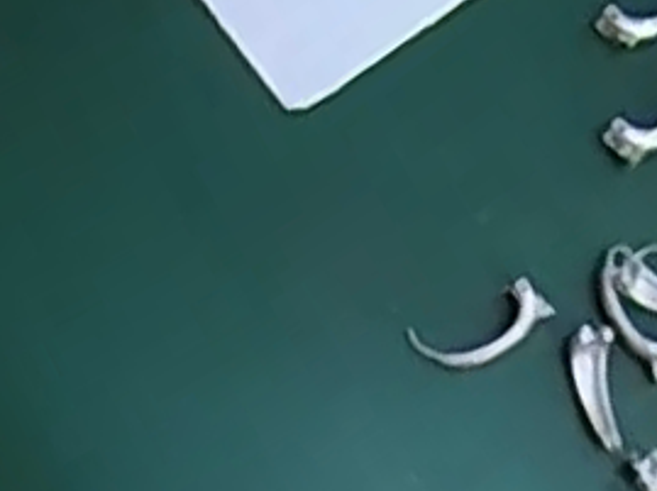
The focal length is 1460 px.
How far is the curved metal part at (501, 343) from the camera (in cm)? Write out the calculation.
Edge pixels: (423, 360), (547, 301)
True size ≈ 2.3 cm
Apparent size = √((547 - 423)² + (360 - 301)²) = 137 px
Distance = focal length · true size / apparent size = 1460 · 2.3 / 137 = 24.5 cm
